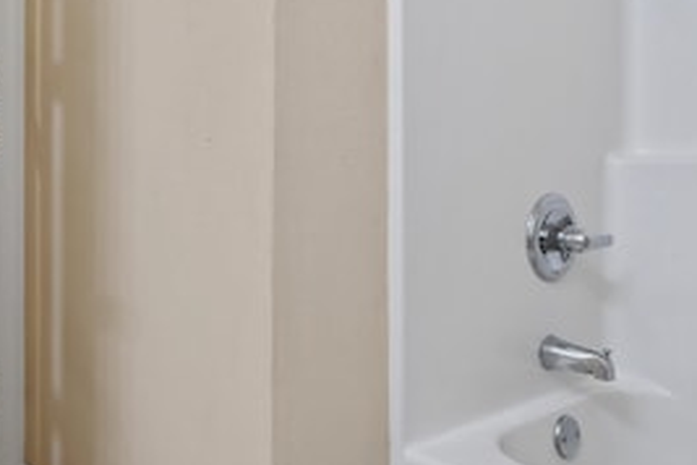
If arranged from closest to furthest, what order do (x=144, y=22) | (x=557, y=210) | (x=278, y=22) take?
(x=278, y=22), (x=144, y=22), (x=557, y=210)

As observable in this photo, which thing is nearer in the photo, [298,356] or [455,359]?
[298,356]

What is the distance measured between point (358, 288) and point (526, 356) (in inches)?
17.5

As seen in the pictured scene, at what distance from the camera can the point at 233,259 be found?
1.15 metres

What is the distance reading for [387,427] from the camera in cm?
126

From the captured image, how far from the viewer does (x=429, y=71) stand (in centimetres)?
126

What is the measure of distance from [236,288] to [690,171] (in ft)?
3.21

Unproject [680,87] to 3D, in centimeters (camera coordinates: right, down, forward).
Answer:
(68, -31, 166)

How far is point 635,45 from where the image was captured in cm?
171

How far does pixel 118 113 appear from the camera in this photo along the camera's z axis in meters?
1.37

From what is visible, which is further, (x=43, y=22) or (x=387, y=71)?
(x=43, y=22)

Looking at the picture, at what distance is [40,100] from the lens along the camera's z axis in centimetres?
159

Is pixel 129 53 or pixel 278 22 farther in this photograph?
pixel 129 53

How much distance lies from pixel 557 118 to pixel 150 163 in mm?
790

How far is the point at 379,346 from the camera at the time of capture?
1.24m

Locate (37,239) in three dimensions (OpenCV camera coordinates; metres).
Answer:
(-0.67, 0.01, 1.63)

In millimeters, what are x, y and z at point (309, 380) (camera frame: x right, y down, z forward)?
(-61, 209, 1147)

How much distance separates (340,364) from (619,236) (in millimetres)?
801

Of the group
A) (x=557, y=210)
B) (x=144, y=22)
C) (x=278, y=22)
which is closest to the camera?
(x=278, y=22)

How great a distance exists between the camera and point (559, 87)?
155cm

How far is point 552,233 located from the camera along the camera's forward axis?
153cm

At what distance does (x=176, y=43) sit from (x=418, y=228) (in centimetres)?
49

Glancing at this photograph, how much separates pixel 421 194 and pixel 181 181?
1.27 feet
